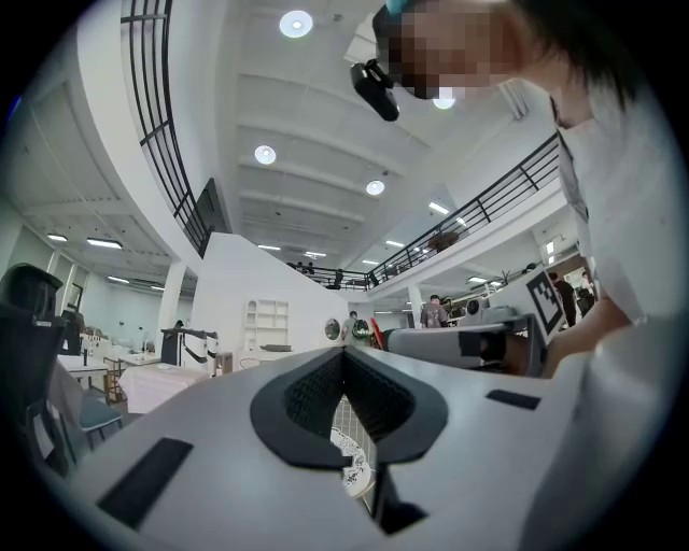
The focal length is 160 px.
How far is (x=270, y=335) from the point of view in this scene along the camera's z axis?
10.503 ft

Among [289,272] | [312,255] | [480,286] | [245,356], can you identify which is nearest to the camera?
[245,356]

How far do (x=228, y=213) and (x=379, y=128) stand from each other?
5280mm

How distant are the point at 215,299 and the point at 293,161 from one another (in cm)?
423.9

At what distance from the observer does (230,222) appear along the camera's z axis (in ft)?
16.545

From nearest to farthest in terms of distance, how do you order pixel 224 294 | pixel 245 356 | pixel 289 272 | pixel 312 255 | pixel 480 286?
1. pixel 245 356
2. pixel 224 294
3. pixel 289 272
4. pixel 480 286
5. pixel 312 255

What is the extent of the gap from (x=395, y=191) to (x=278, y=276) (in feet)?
16.026

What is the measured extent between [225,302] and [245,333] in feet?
2.730

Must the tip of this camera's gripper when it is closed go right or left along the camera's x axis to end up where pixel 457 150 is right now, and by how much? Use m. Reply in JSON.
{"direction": "right", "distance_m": 3.121}

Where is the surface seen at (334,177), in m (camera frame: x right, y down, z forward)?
(-0.294, -3.056, 4.756)

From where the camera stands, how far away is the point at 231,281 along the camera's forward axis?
3350 millimetres

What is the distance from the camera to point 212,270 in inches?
128.04

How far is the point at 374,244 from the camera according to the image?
7143mm

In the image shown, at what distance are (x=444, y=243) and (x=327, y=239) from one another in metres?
5.023

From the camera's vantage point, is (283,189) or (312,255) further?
(312,255)

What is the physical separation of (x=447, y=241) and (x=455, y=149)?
2.678m

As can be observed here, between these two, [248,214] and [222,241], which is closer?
[222,241]

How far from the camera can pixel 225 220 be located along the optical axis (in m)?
4.886

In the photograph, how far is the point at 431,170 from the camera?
4.116 m

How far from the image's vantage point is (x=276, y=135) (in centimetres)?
331.7

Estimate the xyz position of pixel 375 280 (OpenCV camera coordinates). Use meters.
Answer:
(1.302, 0.329, 6.582)

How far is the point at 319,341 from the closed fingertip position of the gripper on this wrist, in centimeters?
398.0

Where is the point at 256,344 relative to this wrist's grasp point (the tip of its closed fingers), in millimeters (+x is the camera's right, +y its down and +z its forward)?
(-1804, 1456, 2864)

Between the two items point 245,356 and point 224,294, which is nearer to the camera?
point 245,356

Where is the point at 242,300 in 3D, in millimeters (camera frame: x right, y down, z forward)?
(-2257, 640, 3279)

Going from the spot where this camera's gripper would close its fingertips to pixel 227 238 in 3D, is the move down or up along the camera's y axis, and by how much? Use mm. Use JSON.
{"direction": "up", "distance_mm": 949}

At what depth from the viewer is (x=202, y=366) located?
181.4 centimetres
